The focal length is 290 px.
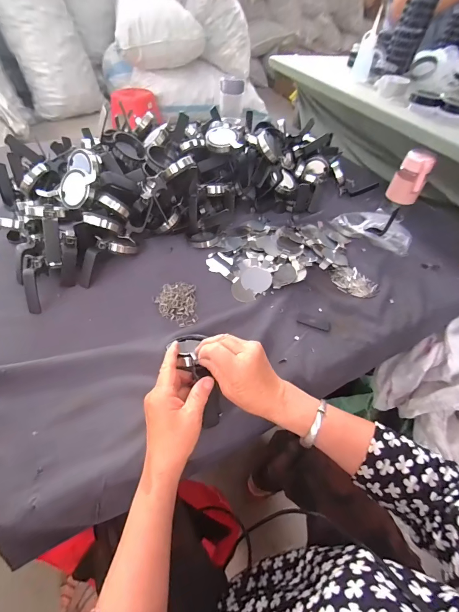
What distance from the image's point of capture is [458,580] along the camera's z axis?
0.252 m

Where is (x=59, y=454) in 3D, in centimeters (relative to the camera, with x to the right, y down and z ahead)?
(-20.3, 17.7, 34.8)

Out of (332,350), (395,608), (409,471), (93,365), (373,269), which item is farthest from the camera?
(373,269)

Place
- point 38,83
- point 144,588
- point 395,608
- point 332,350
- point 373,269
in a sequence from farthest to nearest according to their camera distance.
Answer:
point 38,83 → point 373,269 → point 332,350 → point 144,588 → point 395,608

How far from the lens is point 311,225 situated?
0.686 m

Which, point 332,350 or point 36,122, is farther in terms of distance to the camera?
point 36,122

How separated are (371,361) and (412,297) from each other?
0.160m

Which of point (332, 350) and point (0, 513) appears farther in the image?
point (332, 350)

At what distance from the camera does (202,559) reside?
402mm

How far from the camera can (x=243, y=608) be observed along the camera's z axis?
0.326 meters

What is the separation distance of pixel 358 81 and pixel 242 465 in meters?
1.125

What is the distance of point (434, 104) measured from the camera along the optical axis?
650 millimetres

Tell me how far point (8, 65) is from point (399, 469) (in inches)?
118.07

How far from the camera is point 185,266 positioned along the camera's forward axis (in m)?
0.581

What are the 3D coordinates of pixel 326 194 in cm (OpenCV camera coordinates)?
(25.6, -29.4, 76.8)

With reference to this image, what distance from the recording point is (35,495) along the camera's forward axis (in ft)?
1.052

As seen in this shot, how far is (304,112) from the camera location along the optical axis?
1.087 metres

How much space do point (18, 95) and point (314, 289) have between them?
8.841 feet

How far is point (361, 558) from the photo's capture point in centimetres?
26.7

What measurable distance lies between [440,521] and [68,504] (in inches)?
15.29

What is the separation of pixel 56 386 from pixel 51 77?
2.549 meters

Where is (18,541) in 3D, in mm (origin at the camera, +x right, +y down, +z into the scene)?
(-228, 254, 315)

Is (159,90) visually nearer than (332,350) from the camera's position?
No
